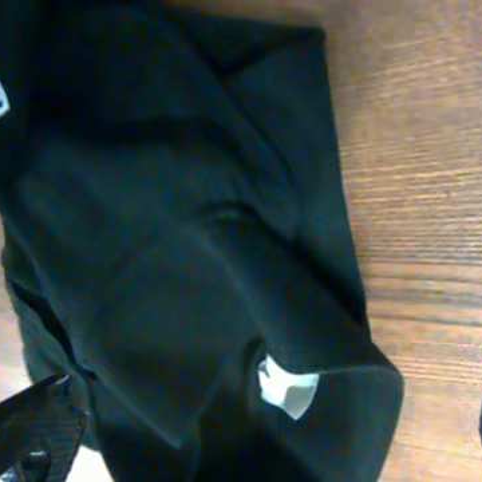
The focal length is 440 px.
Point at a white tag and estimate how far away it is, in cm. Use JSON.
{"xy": [288, 388], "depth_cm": 19.3}
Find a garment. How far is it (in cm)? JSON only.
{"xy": [130, 118], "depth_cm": 17.1}
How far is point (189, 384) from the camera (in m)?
0.192
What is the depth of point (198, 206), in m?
0.172
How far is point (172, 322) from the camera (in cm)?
18.5
